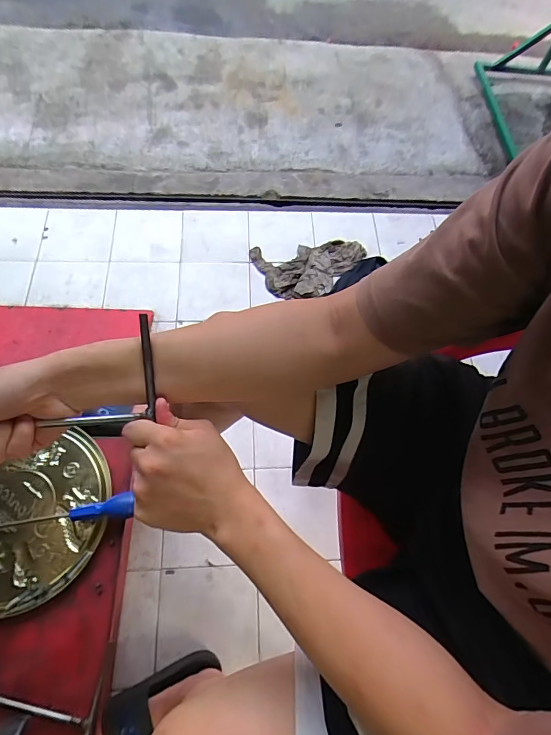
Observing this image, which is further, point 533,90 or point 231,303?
point 533,90

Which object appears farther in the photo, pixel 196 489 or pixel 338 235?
pixel 338 235

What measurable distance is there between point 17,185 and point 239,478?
55.96 inches

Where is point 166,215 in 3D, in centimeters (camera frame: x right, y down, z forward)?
(-33.7, -47.0, 127.4)

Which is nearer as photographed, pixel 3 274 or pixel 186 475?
pixel 186 475

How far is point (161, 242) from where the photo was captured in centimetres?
121.3

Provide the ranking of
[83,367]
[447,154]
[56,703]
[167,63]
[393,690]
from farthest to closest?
[167,63] → [447,154] → [56,703] → [83,367] → [393,690]

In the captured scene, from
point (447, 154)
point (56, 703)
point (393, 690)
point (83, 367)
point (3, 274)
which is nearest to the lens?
point (393, 690)

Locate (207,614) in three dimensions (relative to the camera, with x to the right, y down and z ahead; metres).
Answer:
(-0.136, 0.492, 0.818)

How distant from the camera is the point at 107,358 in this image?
354 mm

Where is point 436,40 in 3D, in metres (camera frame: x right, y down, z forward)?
(0.831, -1.688, 2.128)

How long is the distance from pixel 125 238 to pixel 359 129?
3.253ft

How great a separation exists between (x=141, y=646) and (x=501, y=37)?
2.85 metres

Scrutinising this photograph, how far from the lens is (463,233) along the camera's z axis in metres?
0.30

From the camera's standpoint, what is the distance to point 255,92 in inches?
67.67

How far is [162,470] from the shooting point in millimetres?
323

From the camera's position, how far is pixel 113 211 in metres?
1.27

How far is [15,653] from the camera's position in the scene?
515 mm

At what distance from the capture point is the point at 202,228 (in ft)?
4.01

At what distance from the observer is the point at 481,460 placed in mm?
367

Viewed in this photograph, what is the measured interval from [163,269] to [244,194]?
0.41 m

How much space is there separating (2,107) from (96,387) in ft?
5.85

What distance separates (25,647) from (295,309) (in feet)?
1.79
